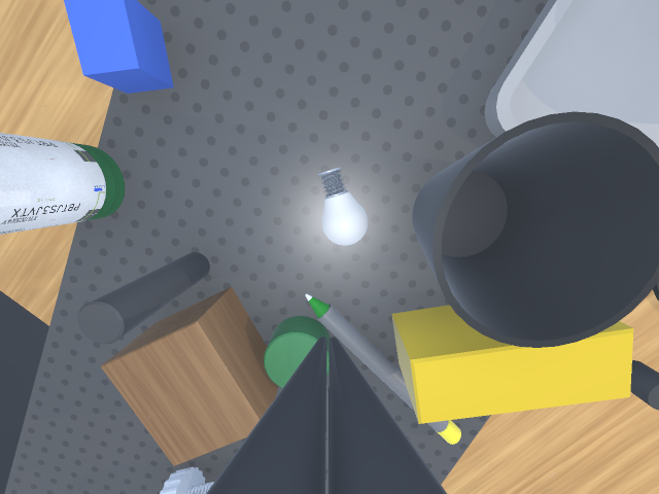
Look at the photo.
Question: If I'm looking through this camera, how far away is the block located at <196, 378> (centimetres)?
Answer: 15.0 cm

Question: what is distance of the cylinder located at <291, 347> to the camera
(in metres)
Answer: 0.174 m

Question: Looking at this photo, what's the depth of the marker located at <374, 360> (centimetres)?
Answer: 18.6 cm

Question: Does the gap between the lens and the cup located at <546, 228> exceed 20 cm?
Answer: no

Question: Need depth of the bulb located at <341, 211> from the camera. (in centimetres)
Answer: 15.5 cm

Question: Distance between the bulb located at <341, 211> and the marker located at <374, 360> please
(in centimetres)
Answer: 10.0 cm

